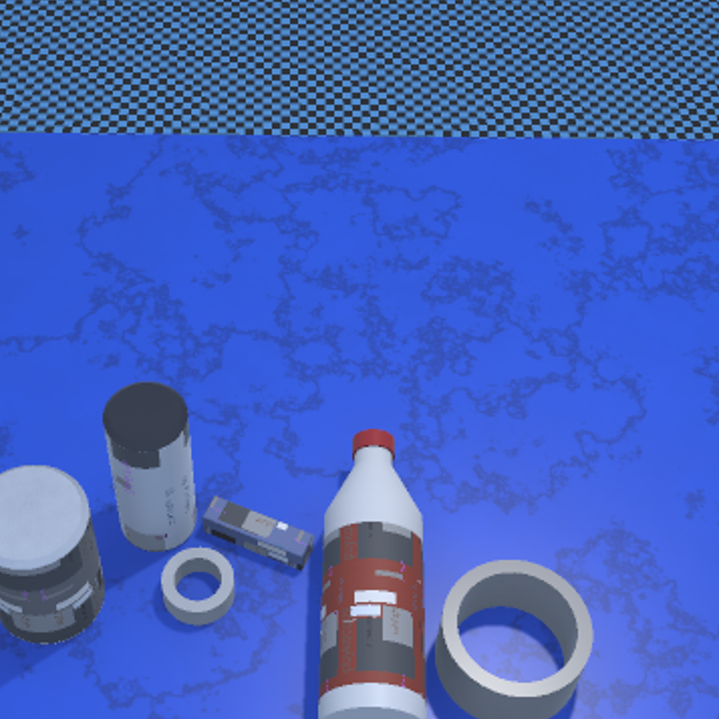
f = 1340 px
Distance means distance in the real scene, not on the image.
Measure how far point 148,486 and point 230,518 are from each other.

3 inches.

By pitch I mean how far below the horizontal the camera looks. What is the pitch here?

53°.

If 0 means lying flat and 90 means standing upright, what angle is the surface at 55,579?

90°.

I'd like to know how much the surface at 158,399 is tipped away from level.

1°.

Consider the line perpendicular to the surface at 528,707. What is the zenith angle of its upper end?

90°.

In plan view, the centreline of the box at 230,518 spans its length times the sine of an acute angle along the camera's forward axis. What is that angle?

22°.

